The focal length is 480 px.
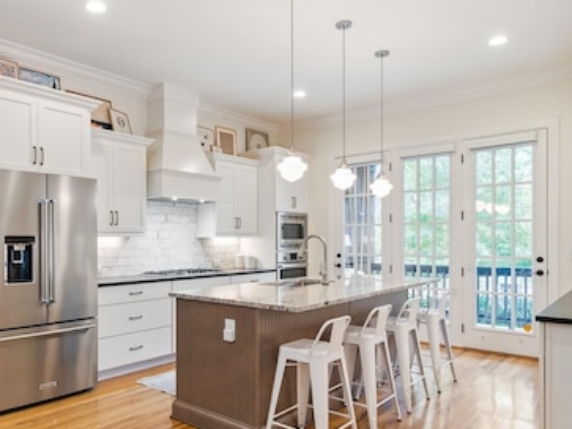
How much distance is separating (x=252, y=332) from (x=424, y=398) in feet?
5.84

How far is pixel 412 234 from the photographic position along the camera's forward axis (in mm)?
6035

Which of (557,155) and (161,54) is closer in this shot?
(161,54)

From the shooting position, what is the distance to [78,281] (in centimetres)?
367

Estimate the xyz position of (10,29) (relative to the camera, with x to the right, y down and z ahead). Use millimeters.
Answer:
(-2223, -1492, 3665)

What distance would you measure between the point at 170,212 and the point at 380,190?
7.93 feet

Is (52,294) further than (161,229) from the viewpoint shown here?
No

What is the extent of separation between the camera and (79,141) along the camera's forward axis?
12.7 feet

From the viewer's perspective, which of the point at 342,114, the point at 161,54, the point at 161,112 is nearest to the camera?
the point at 161,54

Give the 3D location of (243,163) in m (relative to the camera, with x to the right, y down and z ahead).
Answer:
(-0.57, -0.64, 6.12)

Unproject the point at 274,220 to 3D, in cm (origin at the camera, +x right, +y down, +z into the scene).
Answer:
(-17, 8, 620)

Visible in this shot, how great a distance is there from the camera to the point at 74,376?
362 centimetres

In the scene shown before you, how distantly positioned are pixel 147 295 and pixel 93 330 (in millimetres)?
758

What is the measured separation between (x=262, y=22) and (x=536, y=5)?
2.00 meters

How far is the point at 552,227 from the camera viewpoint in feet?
17.2

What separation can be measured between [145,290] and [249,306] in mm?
1962

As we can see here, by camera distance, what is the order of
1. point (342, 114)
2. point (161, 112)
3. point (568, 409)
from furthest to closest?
point (342, 114) → point (161, 112) → point (568, 409)

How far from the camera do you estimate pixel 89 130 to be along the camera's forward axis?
3966 millimetres

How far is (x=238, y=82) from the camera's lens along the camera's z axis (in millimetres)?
5262

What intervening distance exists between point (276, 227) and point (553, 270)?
297cm

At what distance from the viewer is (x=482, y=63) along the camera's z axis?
16.5 ft

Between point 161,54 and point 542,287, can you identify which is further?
point 542,287

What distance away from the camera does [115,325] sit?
416cm
